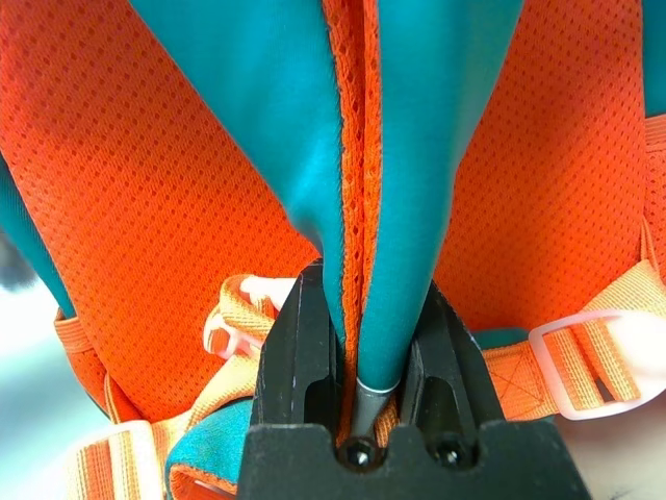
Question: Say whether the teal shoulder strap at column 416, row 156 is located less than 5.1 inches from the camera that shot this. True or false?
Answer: true

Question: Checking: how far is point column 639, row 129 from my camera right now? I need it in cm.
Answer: It's 13.4 centimeters away.

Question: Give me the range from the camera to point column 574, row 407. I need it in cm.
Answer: About 12.9 centimeters from the camera.

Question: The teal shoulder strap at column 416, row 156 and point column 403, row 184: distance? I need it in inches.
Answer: Looks like 0.2 inches.

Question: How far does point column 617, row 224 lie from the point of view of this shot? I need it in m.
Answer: Depth: 0.141 meters.

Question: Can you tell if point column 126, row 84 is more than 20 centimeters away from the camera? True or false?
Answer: false

